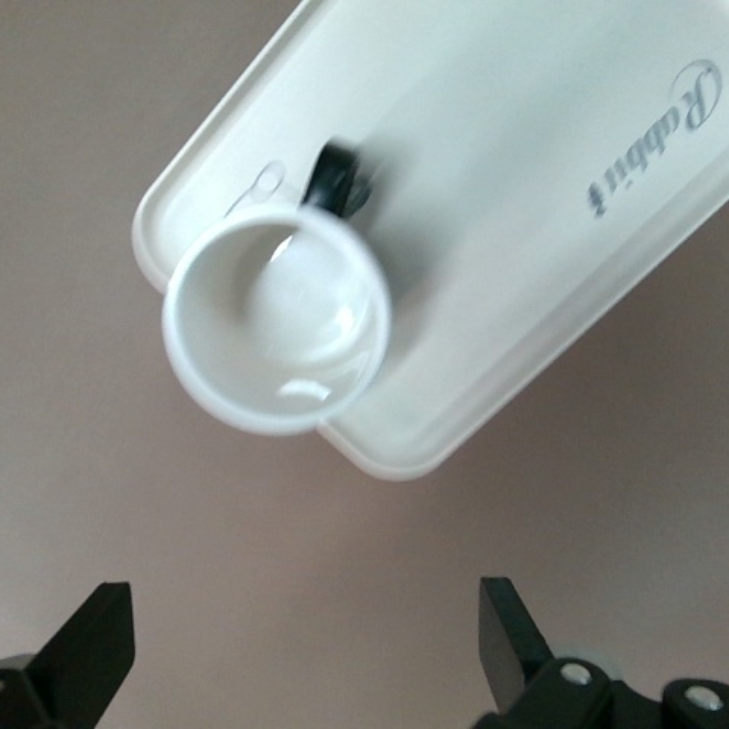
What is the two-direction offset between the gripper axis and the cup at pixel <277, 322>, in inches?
Left: 1.1in, then up: 2.9in.
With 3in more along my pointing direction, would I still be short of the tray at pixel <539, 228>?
Yep.
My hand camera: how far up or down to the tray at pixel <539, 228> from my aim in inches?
Up: 4.9in.
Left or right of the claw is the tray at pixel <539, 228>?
Right.
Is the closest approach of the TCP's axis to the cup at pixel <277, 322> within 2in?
Nope.
